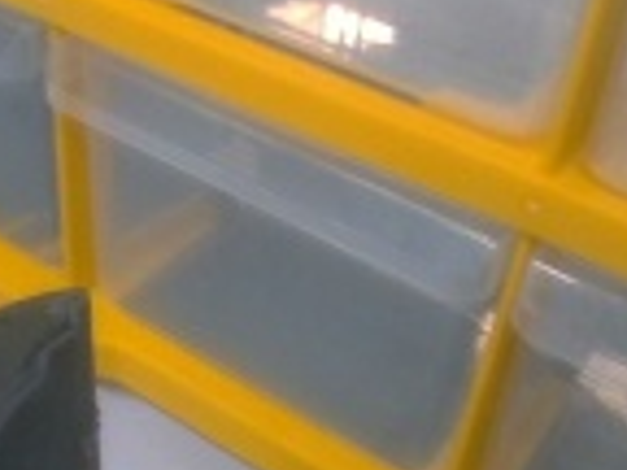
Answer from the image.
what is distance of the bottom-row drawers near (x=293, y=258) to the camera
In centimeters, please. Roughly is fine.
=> About 22 cm.
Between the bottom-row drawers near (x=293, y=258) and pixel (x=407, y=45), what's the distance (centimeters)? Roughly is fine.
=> About 6 cm.
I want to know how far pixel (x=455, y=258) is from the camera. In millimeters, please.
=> About 180 mm.
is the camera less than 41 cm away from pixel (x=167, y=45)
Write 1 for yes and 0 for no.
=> 1
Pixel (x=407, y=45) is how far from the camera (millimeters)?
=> About 179 mm.
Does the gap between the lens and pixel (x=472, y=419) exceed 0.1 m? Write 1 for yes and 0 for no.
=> 1
